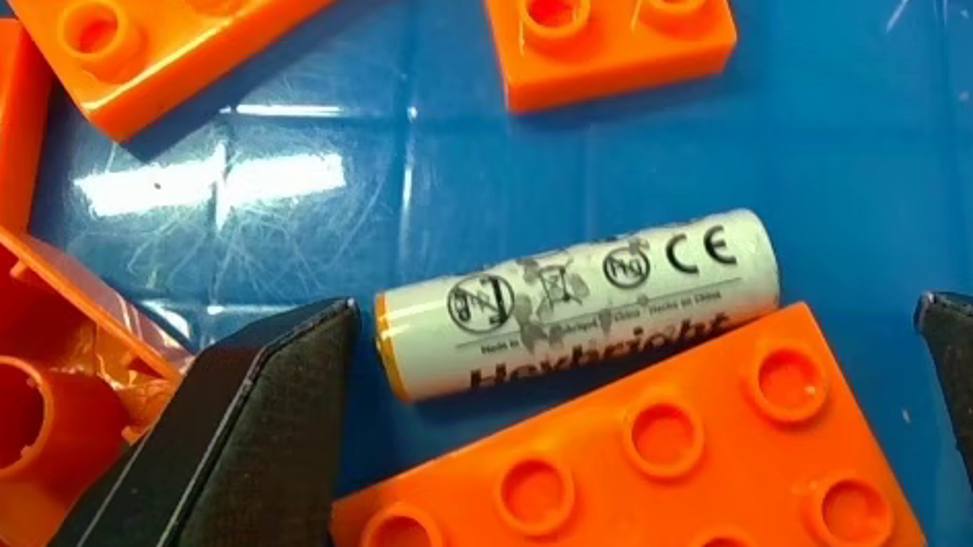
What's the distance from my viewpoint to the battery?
Approximately 9.6 cm

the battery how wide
Approximately 1.4 cm

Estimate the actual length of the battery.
Approximately 4.8 cm

